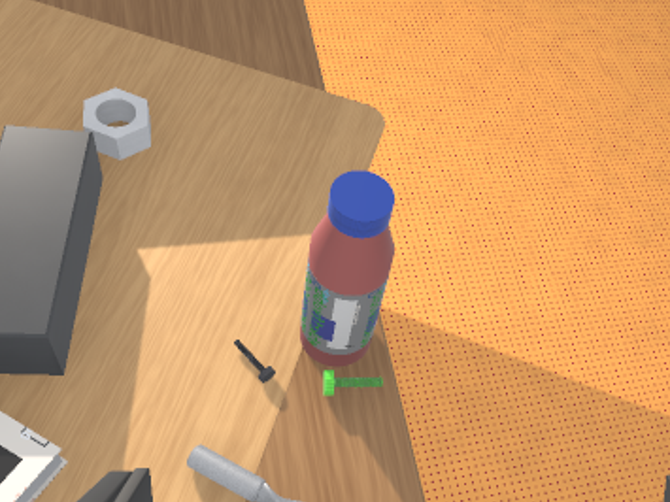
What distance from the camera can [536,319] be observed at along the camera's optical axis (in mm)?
1443

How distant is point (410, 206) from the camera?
1.567 meters

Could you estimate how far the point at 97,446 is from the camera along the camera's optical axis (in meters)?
0.430

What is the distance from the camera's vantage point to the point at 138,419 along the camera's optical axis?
440 millimetres

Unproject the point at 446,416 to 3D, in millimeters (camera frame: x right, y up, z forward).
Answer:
(187, -277, 1317)

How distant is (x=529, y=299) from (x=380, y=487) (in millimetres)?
1095

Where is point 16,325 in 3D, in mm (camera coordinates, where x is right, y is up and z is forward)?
(-156, -37, 416)

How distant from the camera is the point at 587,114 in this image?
1.772m

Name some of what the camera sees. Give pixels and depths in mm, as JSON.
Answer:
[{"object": "bottle", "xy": [348, 268], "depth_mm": 387}, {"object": "block", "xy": [27, 255], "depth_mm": 440}, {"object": "nut", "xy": [114, 112], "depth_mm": 551}, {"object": "bolt", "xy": [348, 382], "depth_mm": 452}]

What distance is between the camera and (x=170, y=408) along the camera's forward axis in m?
0.445

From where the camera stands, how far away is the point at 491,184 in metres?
1.622

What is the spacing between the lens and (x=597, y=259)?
1537 mm
